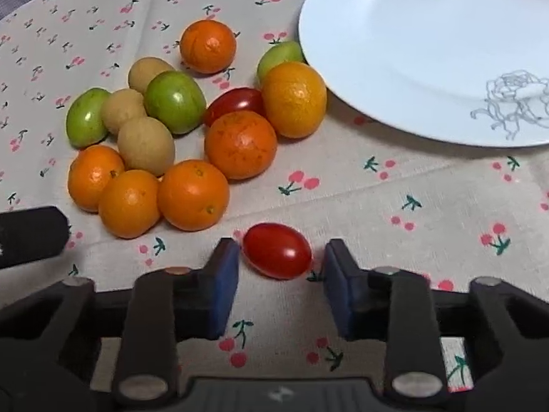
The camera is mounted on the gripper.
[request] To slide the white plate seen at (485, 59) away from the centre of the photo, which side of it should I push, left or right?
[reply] left
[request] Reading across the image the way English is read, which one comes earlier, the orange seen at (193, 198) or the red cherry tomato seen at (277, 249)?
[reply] the orange
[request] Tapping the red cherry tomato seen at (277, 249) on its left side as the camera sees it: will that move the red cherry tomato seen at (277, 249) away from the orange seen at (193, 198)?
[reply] yes
